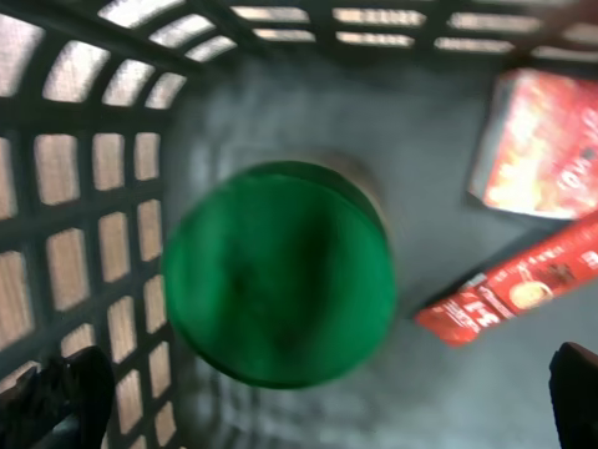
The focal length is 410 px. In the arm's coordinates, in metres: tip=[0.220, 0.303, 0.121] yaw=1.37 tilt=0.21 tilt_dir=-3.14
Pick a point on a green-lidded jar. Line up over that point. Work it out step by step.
Green-lidded jar: pixel (278, 263)
Where the gripper would land: (341, 323)
Gap right in the image ≈ -0.018 m
Gap up in the image ≈ 0.017 m
Image right, in the arm's axes = (cos(yaw), sin(yaw)) = (cos(1.37), sin(1.37)) = (0.199, 0.980)
Image up, in the arm's axes = (-sin(yaw), cos(yaw)) = (-0.980, 0.199)
Move = gap right * image right + gap up * image up = -0.018 * (0.199, 0.980) + 0.017 * (-0.980, 0.199) = (-0.020, -0.014) m
New position = tip + move = (0.220, 0.303) + (-0.020, -0.014) = (0.200, 0.289) m
Distance to move = sqrt((-0.020)^2 + (-0.014)^2) = 0.024 m
Lined up to begin with (within 0.02 m)? 0.024 >= 0.02, so no
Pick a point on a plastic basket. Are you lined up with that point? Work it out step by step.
Plastic basket: pixel (117, 100)
Where the gripper would land: (341, 323)
Gap right in the image ≈ -0.083 m
Gap up in the image ≈ 0.064 m
Image right, in the arm's axes = (cos(yaw), sin(yaw)) = (cos(1.37), sin(1.37)) = (0.199, 0.980)
Image up, in the arm's axes = (-sin(yaw), cos(yaw)) = (-0.980, 0.199)
Move = gap right * image right + gap up * image up = -0.083 * (0.199, 0.980) + 0.064 * (-0.980, 0.199) = (-0.079, -0.069) m
New position = tip + move = (0.220, 0.303) + (-0.079, -0.069) = (0.141, 0.234) m
Distance to move = sqrt((-0.079)^2 + (-0.069)^2) = 0.105 m
Lined up (within 0.02 m)? 0.105 >= 0.02, so no
